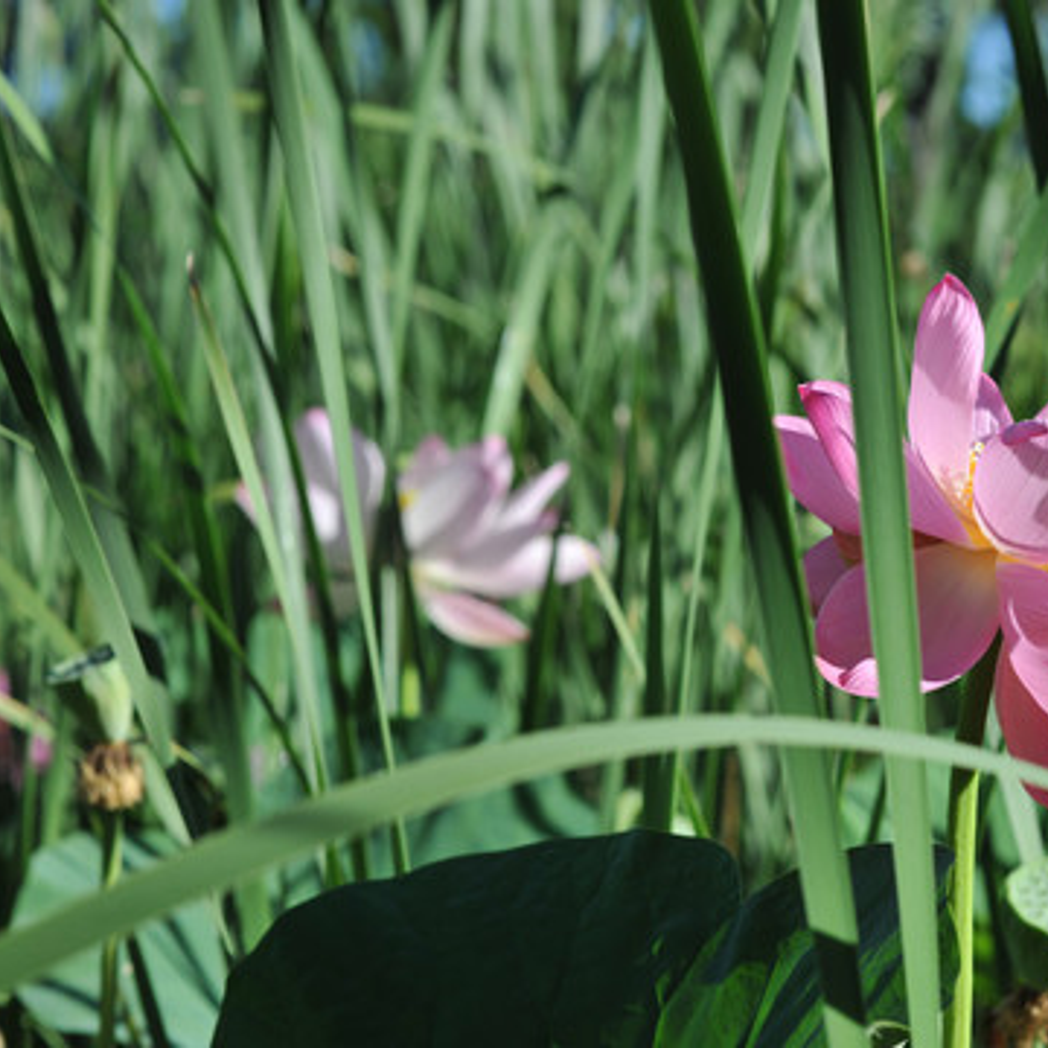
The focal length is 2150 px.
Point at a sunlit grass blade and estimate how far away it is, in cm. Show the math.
Location: (272, 537)
Edge pixels: (190, 275), (324, 787)
Size in the image = sqrt((324 - 190)^2 + (787 - 275)^2) = 529 px
Actual size ≈ 25.6 cm
Depth = focal length * actual size / size in the image = 2150 * 25.6 / 529 = 104.0 cm
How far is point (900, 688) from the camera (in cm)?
69.1
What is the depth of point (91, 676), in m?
1.058
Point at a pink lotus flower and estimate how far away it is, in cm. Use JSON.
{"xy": [1026, 545], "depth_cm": 84.3}
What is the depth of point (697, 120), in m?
0.642
